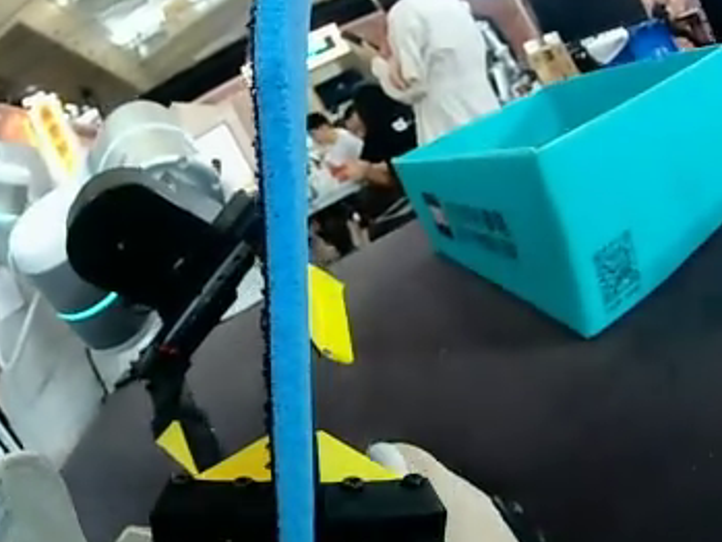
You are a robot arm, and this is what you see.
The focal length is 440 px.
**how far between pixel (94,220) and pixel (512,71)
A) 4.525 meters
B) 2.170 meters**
A

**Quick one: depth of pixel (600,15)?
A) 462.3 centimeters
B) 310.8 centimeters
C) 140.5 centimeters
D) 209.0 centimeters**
A

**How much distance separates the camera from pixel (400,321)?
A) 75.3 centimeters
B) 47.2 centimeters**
B

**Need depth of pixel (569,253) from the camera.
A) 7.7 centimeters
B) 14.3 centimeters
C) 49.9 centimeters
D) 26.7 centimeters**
D

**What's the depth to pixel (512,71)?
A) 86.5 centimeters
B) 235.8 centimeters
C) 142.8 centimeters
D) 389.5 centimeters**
D

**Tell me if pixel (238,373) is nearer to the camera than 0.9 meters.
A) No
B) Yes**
B

